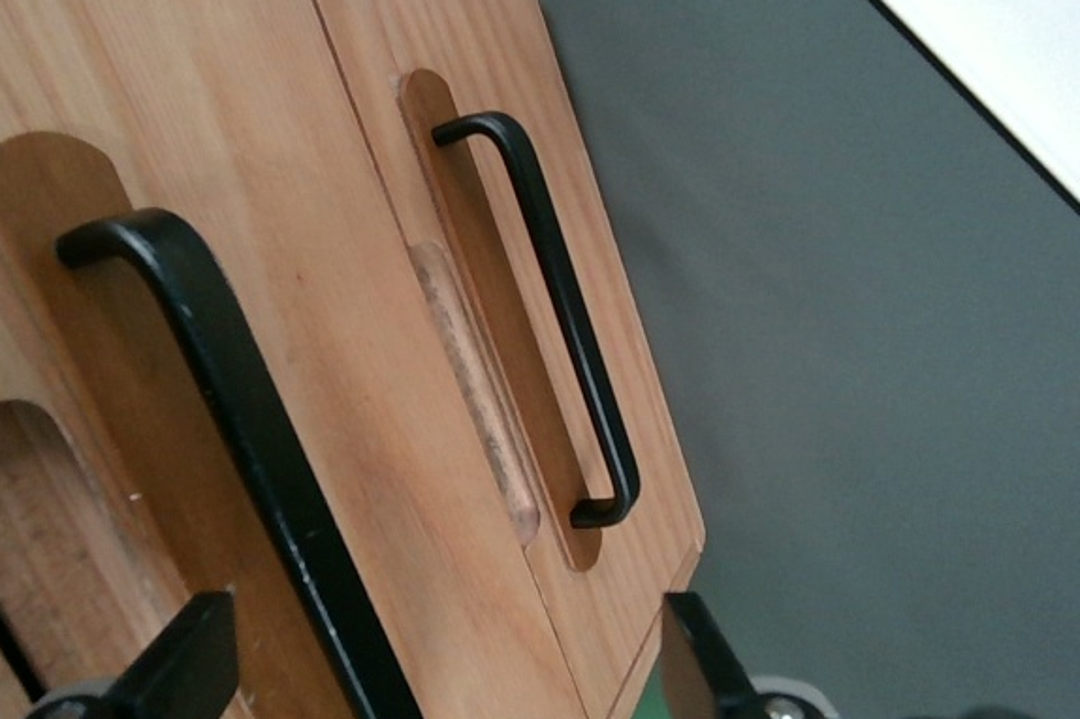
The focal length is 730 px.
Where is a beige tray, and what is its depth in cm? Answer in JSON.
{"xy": [986, 0], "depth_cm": 27.0}
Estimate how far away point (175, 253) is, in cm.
13.7
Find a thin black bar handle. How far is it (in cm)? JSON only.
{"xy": [236, 415], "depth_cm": 14.0}
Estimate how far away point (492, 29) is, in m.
0.31
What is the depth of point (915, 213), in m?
0.31
